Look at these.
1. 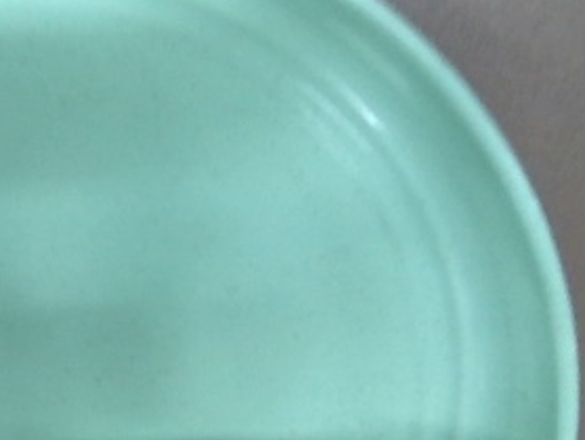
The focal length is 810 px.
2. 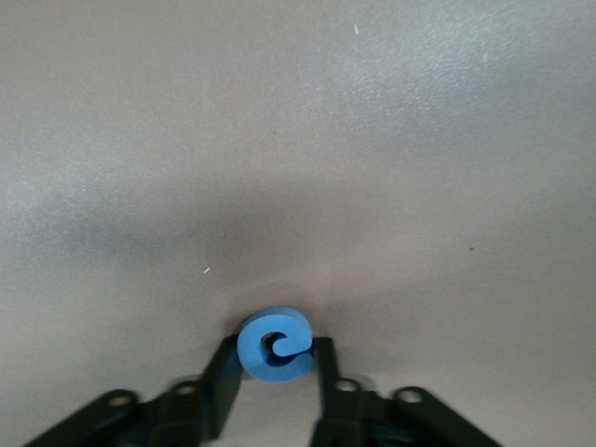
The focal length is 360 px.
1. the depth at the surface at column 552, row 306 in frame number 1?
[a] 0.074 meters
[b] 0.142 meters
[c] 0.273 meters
b
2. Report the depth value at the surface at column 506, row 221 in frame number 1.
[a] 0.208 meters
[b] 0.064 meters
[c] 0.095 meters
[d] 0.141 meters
d
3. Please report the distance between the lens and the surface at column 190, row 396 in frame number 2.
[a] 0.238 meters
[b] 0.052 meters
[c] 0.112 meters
c
